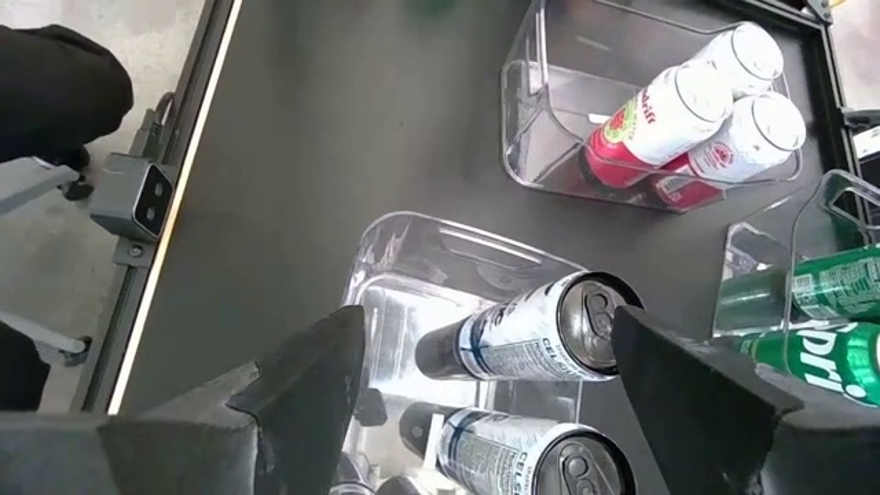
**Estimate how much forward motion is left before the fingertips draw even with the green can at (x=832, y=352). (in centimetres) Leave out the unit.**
19.7

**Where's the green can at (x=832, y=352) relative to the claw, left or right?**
right

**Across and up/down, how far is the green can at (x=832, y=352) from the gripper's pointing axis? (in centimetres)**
right: 29.1 and down: 14.1

